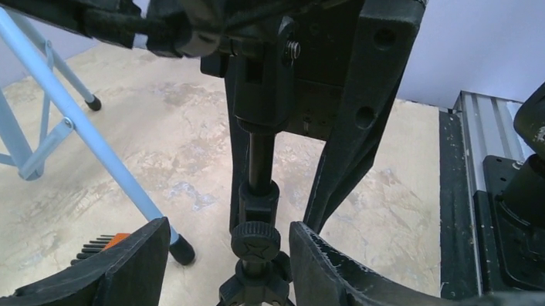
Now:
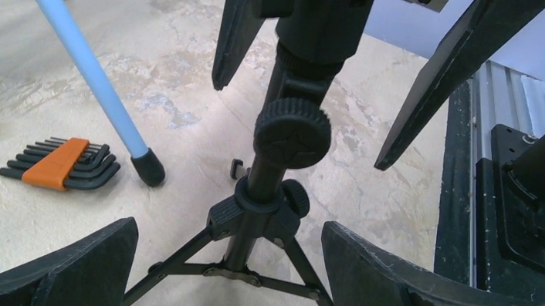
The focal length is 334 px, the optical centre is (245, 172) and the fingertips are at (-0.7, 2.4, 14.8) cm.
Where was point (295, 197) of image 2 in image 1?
[284, 267]
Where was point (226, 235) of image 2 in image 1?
[235, 305]
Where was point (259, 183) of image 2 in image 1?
[251, 264]
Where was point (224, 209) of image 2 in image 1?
[229, 287]
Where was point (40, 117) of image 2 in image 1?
[90, 218]
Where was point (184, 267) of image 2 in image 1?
out of view
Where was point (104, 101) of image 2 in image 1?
[132, 196]
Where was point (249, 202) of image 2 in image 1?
[247, 278]
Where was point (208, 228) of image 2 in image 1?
[221, 302]
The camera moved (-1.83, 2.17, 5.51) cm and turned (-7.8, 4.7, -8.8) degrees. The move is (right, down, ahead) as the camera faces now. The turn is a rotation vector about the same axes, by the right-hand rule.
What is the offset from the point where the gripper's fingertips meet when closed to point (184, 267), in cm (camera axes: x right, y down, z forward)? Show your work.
Match in image 1: out of view, so can't triangulate
Depth ≈ 18.5 cm
Right of the camera = (x - centre x) * depth / focal length = (184 - 245) * 18.5 / 334 = -3.4 cm
Down from the camera = (y - centre y) * depth / focal length = (267 - 172) * 18.5 / 334 = 5.3 cm
From the fingertips = (right, down, depth) - fingertips = (-3.4, 5.3, 18.5) - (-0.7, 2.4, 14.8) = (-2.7, 2.9, 3.7) cm
Between the fingers? no
